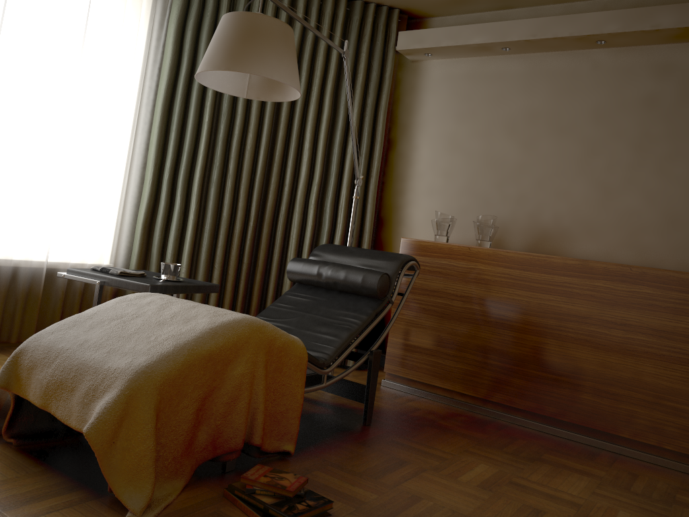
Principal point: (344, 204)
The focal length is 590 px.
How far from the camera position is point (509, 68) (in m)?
3.84

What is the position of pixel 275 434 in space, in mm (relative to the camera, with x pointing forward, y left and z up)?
(2154, 250, -831)

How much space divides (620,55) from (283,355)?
2655 mm

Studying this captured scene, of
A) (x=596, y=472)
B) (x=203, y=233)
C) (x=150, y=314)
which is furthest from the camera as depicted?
(x=203, y=233)

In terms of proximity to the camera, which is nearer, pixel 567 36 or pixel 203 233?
pixel 567 36

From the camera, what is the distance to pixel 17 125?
3.14m

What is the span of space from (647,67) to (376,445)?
2555 mm

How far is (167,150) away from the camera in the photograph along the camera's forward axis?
378 centimetres

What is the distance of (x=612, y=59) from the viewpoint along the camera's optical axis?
3.49 metres

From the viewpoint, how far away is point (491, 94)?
3.88m

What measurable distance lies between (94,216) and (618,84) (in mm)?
3173

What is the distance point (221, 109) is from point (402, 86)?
1304mm

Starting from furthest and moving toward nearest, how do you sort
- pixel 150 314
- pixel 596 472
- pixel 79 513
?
pixel 596 472 > pixel 150 314 > pixel 79 513

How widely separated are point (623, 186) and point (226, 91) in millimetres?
2258

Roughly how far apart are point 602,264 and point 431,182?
1.35 meters

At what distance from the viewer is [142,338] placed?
189 cm

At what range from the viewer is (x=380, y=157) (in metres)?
4.04

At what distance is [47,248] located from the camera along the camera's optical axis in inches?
130

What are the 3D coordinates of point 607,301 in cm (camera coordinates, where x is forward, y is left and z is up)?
(293, -130, -48)

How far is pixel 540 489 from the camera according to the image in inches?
87.8

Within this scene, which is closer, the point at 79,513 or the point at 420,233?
the point at 79,513

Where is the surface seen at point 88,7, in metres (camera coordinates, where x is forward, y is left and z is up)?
(3.41, 1.47, 1.13)

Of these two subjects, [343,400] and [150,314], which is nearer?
[150,314]
